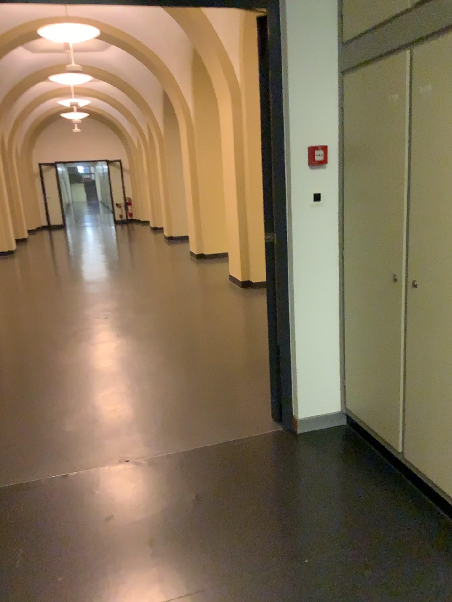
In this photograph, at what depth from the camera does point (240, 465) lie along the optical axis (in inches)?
98.3

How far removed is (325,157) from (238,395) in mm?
1660

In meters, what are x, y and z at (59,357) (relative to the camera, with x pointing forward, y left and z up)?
(4.23, 1.41, -0.54)

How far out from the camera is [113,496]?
7.57ft

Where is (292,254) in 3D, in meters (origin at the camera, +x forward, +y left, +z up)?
(2.54, -0.34, 0.21)

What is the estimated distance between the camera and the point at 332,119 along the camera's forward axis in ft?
8.07

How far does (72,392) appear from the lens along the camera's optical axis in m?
3.52

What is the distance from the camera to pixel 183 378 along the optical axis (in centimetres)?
367

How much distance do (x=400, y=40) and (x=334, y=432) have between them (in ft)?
6.45

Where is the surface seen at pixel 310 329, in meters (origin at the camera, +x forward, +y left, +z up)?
(2.67, -0.46, -0.19)

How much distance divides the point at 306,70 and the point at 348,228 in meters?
0.79

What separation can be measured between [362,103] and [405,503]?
1.76 m

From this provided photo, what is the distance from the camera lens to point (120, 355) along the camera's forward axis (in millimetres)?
4203

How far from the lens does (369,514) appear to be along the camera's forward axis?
2.08 meters

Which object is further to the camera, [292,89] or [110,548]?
[292,89]

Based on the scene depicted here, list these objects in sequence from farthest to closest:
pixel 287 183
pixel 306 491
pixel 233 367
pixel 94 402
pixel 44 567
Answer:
pixel 233 367
pixel 94 402
pixel 287 183
pixel 306 491
pixel 44 567

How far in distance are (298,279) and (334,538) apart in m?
1.21

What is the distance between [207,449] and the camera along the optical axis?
268cm

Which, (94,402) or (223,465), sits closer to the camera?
(223,465)

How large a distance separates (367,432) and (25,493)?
5.61ft

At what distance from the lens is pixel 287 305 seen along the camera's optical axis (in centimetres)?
258

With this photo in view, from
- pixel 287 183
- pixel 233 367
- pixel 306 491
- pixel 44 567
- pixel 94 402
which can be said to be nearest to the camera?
pixel 44 567

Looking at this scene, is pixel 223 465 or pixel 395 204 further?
pixel 223 465
